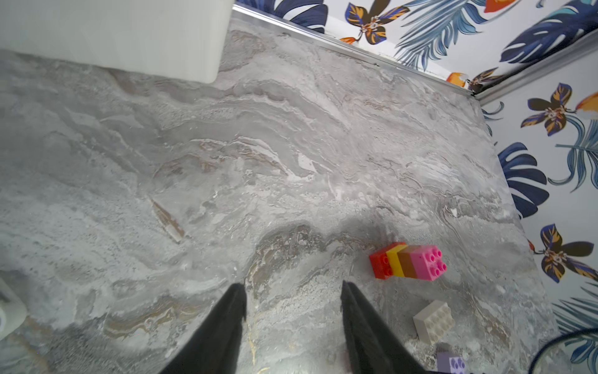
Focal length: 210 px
Operator: how far is the spot at pixel (189, 108) from the spot at pixel (333, 322) in real life
Robot: 308 mm
Operator: how far is the spot at pixel (410, 188) from the spot at pixel (134, 272) in real life
Robot: 430 mm
Operator: how far is the spot at pixel (124, 110) from the spot at pixel (330, 200) in real life
Robot: 273 mm
Operator: Where along the depth axis is the spot at pixel (124, 110), counting from the camera?
Robot: 228 mm
Operator: Which is farther from the spot the photo was taken from, the spot at pixel (410, 188) or the spot at pixel (330, 200)?
Robot: the spot at pixel (410, 188)
